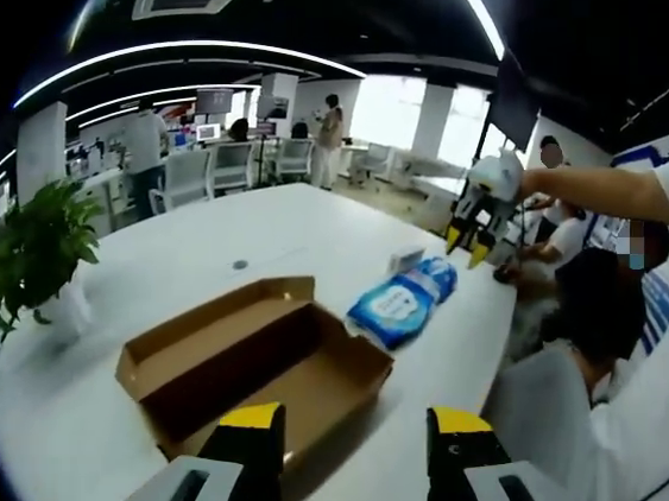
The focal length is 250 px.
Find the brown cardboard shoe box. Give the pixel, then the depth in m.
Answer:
(260, 360), 0.321 m

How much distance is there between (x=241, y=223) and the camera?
0.818m

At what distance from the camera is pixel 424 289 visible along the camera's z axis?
1.732 feet

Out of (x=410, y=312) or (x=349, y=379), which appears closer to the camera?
(x=349, y=379)

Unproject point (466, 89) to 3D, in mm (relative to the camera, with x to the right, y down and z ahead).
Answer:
(2351, -3215, 3576)

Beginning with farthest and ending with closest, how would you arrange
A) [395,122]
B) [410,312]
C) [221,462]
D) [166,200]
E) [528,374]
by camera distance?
[395,122]
[166,200]
[410,312]
[528,374]
[221,462]

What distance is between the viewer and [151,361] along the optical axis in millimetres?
283

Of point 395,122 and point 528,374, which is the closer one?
point 528,374

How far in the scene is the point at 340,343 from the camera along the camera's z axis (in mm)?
354

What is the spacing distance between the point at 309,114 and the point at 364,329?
6459mm

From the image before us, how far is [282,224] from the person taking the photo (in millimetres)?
841

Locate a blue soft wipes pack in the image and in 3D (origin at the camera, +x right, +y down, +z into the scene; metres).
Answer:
(403, 303), at (0.137, 0.104, 0.478)

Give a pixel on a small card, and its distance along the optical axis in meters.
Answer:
(405,259), 0.621 meters

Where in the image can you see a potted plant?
(35,246)

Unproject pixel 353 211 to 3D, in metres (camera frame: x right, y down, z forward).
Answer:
(0.078, -0.162, 1.042)

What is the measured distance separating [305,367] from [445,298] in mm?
387

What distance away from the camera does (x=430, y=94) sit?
13.184 feet

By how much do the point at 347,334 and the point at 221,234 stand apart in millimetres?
574

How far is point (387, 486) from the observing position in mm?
200

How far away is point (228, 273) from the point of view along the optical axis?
0.563m

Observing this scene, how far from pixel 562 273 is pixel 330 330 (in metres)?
1.033
